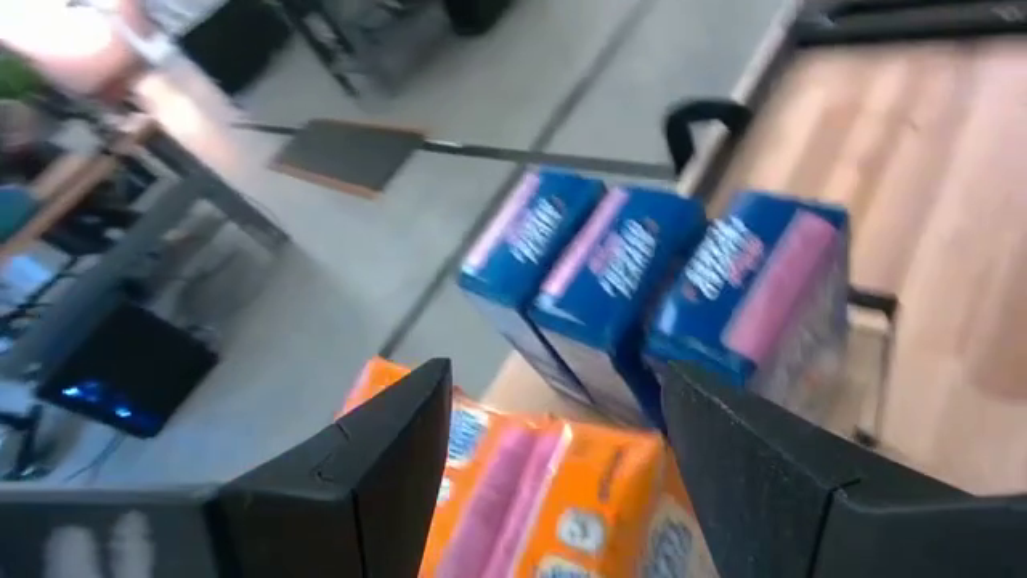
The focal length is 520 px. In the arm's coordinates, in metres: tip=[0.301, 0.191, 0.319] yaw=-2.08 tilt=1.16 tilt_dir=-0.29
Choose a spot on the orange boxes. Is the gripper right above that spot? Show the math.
Orange boxes: pixel (562, 506)
Going straight down, the gripper lands at: (651, 490)
Error right in the picture ≈ -0.025 m
Error up in the picture ≈ -0.002 m
Picture right, in the arm's axes = (cos(yaw), sin(yaw)) = (cos(-2.08), sin(-2.08)) = (-0.487, -0.873)
Picture up, in the arm's axes = (-sin(yaw), cos(yaw)) = (0.873, -0.487)
Move = error right · picture right + error up · picture up = -0.025 · (-0.487, -0.873) + (-0.002) · (0.873, -0.487) = (0.010, 0.023) m
Target = tip + move = (0.301, 0.191) + (0.010, 0.023) = (0.311, 0.214) m
Distance to move = √(0.010² + 0.023²) = 0.025 m
Lined up (within 0.02 m)? 0.025 ≥ 0.02, so no
